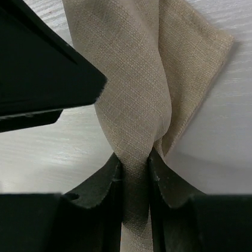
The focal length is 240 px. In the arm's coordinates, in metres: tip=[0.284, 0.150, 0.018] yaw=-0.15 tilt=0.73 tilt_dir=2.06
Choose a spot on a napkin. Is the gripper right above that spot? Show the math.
Napkin: at (128, 67)
Spot straight below the gripper: (145, 146)
Offset right in the image ≈ 0.007 m (measured in the arm's xy plane; from this camera angle, the point appears left of the landing spot)
Offset up in the image ≈ 0.056 m
Image right, in the arm's axes = (cos(yaw), sin(yaw)) = (cos(-0.15), sin(-0.15)) = (0.989, -0.149)
Image up, in the arm's axes = (-sin(yaw), cos(yaw)) = (0.149, 0.989)
Move = offset right * image right + offset up * image up = 0.007 * (0.989, -0.149) + 0.056 * (0.149, 0.989) = (0.015, 0.054) m
New position = tip + move = (0.284, 0.150) + (0.015, 0.054) = (0.299, 0.204) m
Distance to move = sqrt(0.015^2 + 0.054^2) = 0.056 m
Lined up (within 0.02 m)? 0.056 >= 0.02, so no
